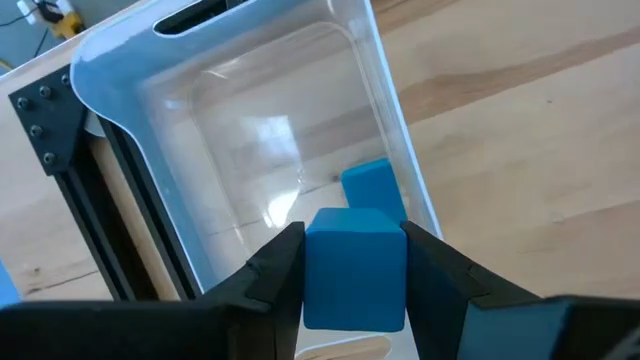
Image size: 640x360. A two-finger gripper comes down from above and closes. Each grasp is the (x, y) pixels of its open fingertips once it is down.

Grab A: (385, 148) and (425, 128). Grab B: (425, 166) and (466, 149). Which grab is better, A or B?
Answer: A

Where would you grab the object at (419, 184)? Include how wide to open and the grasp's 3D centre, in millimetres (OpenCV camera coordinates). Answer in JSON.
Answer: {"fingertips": [[385, 148], [428, 133]], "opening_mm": 25, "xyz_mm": [48, -24, 185]}

